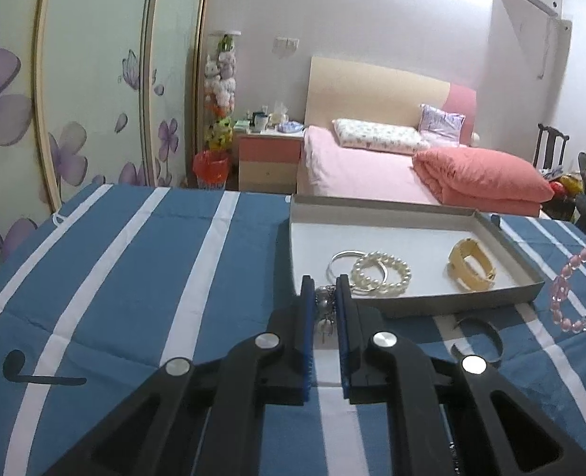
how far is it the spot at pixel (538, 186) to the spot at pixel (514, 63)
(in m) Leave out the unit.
1.75

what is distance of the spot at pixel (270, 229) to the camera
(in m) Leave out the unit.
0.40

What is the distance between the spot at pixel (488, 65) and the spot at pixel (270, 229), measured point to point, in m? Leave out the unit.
2.71

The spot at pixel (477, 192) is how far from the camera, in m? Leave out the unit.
1.12

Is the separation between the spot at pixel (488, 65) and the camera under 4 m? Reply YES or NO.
YES.

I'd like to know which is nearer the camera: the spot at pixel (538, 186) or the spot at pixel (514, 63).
spot at pixel (538, 186)

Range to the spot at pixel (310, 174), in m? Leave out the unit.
1.52

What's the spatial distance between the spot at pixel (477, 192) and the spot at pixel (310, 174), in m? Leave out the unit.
0.86

